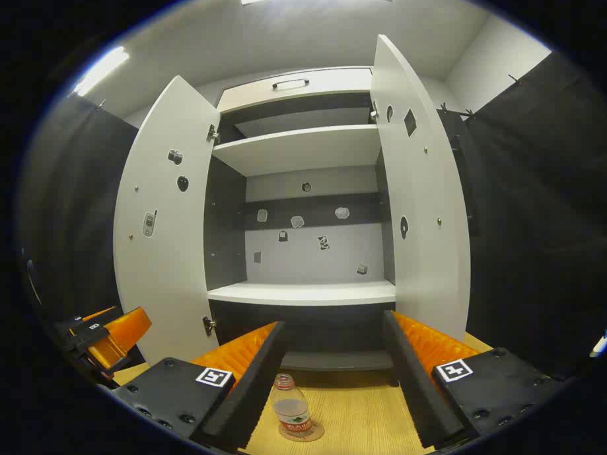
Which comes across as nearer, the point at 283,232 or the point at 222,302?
the point at 222,302

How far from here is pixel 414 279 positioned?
0.30 metres

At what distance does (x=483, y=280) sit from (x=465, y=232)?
925mm

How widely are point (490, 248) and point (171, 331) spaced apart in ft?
4.14

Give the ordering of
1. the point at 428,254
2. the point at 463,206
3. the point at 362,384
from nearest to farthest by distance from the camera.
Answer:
the point at 463,206, the point at 428,254, the point at 362,384

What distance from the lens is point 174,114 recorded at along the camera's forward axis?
1.183 ft

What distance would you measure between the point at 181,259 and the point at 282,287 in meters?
0.33

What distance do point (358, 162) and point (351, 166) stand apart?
4.2cm

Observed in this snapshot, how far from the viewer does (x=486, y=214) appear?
29.75 inches

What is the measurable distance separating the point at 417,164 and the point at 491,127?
3.800 ft

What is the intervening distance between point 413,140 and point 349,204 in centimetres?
50.2

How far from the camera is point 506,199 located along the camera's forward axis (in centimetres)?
68.7

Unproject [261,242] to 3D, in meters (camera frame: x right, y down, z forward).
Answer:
(-0.163, 0.066, 0.811)

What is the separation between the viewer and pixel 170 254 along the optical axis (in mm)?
394

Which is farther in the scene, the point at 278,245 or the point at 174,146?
the point at 278,245

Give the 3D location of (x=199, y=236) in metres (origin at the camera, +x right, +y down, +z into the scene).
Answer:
(-0.275, 0.025, 0.512)

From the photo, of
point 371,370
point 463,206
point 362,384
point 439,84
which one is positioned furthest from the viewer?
point 439,84

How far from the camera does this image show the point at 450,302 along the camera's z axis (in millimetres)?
176

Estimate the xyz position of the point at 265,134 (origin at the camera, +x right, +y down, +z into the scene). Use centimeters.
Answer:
(-15.6, -41.1, 74.8)

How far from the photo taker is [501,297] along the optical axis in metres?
0.65

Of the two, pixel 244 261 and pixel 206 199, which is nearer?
pixel 206 199

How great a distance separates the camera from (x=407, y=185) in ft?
1.02

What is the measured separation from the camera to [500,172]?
71.3 cm
